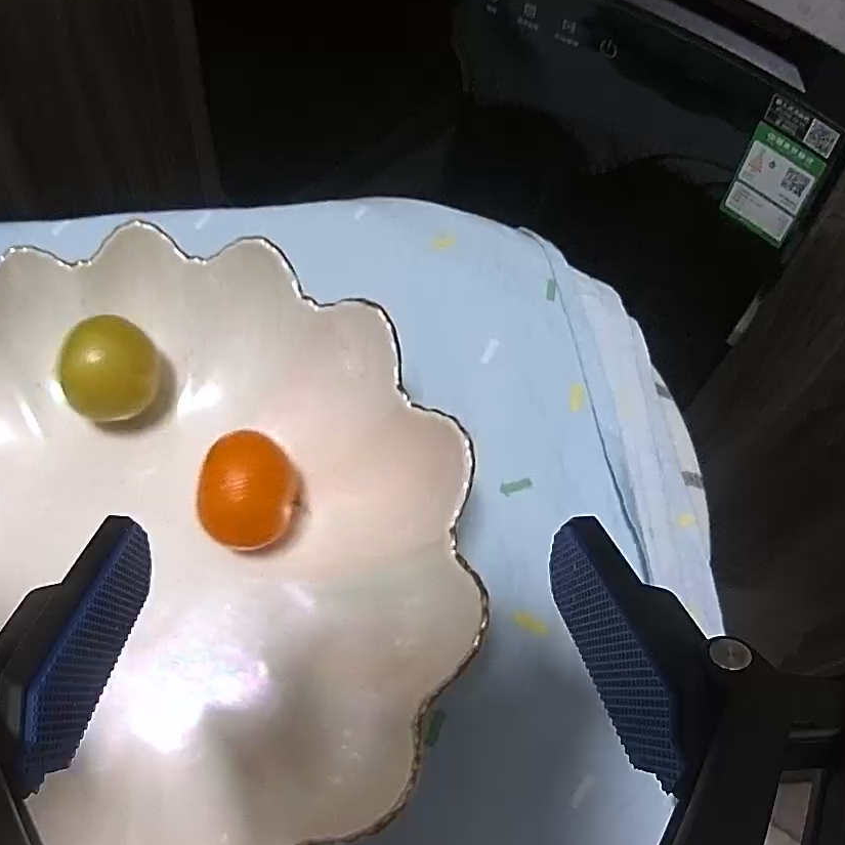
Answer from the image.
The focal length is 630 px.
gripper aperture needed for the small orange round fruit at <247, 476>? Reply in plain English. Side to side, the width of the small orange round fruit at <247, 476> is about 38 millimetres.
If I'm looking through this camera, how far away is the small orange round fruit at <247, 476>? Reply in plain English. The picture puts the small orange round fruit at <247, 476> at a depth of 232 millimetres.
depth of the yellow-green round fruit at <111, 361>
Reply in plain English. Measured from the camera, the yellow-green round fruit at <111, 361> is 250 millimetres away.
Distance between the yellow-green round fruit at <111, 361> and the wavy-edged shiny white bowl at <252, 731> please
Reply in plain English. The vector from the yellow-green round fruit at <111, 361> to the wavy-edged shiny white bowl at <252, 731> has a length of 159 millimetres.
